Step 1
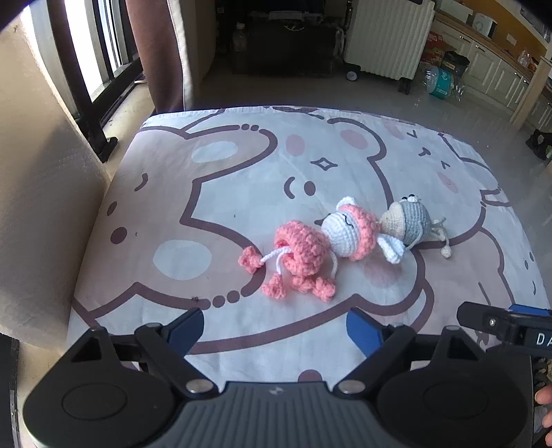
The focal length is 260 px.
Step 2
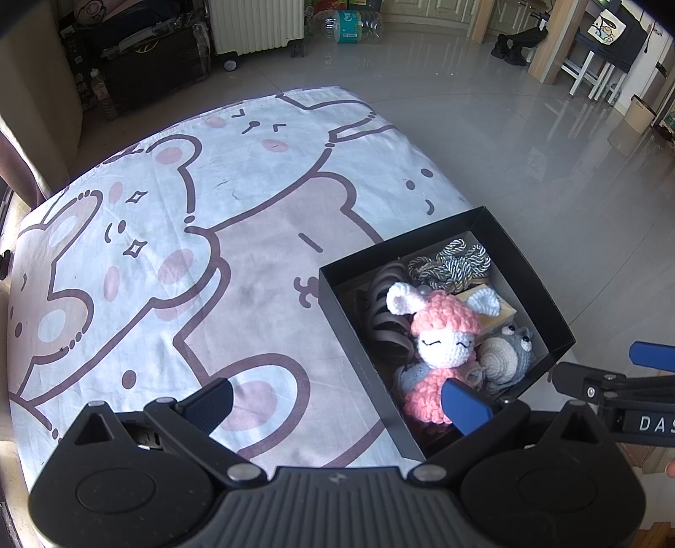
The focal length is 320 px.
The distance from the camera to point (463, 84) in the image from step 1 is 0.874 m.
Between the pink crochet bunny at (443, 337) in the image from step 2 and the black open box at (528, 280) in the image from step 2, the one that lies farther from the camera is the black open box.
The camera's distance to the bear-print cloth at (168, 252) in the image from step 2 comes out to 0.326 m.
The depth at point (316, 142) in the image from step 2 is 0.419 m.
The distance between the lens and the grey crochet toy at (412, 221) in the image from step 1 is 0.237 m.
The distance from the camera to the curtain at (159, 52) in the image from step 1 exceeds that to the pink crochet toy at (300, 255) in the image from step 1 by 0.124 m.
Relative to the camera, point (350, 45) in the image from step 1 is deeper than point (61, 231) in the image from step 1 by 0.531 m.
